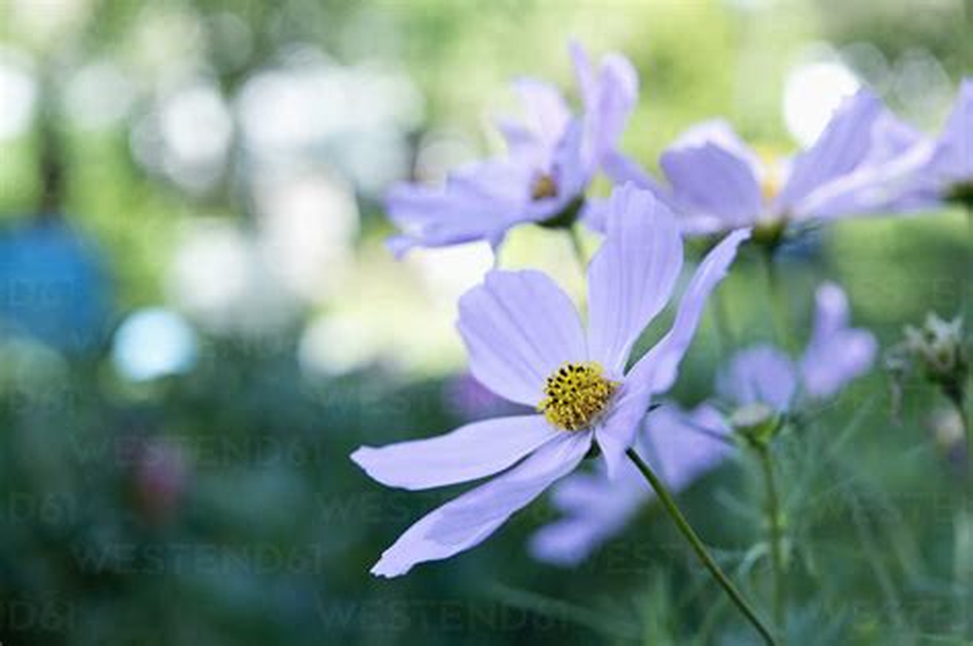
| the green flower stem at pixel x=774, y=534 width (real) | 2 mm |
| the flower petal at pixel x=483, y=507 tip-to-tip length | 34 mm |
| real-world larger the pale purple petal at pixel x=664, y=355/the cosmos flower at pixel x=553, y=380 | the cosmos flower |
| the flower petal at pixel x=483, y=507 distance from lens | 301 mm |
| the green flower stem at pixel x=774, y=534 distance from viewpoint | 348 mm |
